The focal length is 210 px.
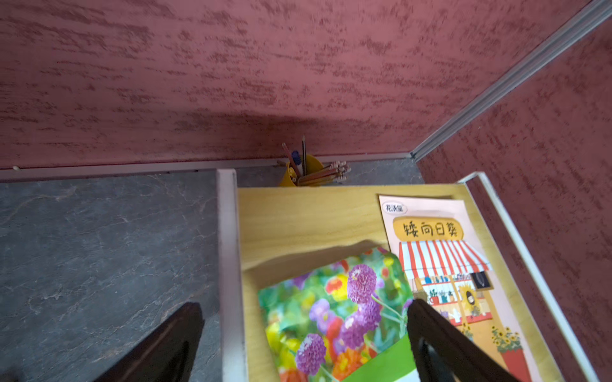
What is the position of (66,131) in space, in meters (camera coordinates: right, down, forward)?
(-0.412, -0.094, 0.372)

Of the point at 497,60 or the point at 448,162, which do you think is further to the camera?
the point at 448,162

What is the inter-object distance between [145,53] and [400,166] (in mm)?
735

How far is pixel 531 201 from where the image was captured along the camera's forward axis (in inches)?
22.24

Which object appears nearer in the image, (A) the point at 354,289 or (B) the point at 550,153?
(A) the point at 354,289

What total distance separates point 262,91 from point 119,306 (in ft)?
1.416

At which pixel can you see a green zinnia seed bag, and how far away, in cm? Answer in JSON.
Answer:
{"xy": [334, 317], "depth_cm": 14.5}

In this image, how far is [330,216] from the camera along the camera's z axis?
184mm

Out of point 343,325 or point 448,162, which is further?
point 448,162

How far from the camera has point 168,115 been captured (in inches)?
15.61

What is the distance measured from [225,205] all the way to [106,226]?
0.424 meters

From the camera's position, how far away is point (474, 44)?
44.0 centimetres

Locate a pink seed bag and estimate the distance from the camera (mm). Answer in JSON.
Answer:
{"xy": [440, 261], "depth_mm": 199}

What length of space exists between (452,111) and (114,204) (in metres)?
0.900

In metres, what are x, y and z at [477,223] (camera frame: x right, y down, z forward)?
(0.198, 0.037, 0.244)

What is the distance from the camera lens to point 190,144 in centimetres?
48.3

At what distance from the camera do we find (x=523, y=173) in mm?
575

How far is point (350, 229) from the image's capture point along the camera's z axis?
0.184m

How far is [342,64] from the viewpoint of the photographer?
398 millimetres
